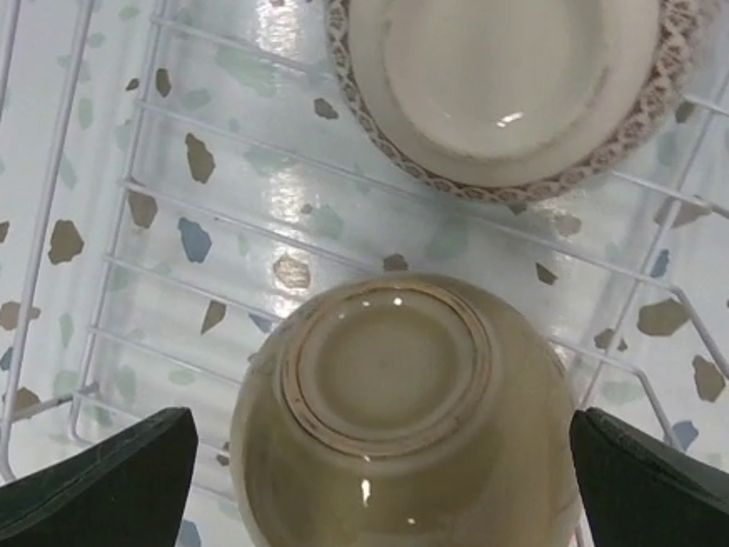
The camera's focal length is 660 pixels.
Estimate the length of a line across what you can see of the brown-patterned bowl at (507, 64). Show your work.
Physical size: about 8.8 cm
Edges: (336, 69), (691, 69)
Size in pixels = 691 - 336 = 355 px
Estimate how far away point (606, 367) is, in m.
0.259
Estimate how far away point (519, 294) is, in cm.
25.5
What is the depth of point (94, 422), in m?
0.290
